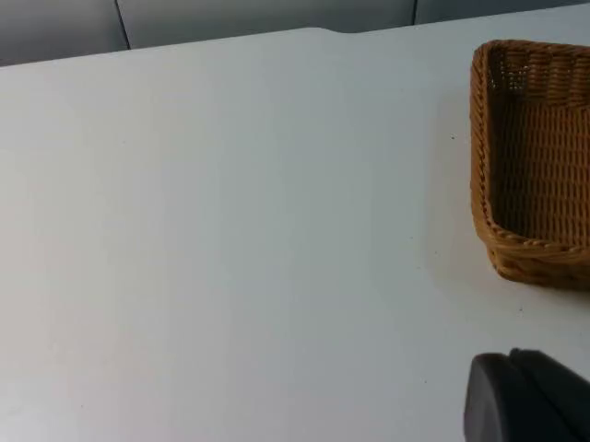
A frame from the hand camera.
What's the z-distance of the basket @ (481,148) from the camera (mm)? around 510 mm
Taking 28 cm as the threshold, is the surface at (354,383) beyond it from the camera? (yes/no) yes
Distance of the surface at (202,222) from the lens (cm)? around 53.6 cm
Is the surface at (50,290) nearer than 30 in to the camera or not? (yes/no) yes
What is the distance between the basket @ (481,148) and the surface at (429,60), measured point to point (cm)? around 22.7 cm
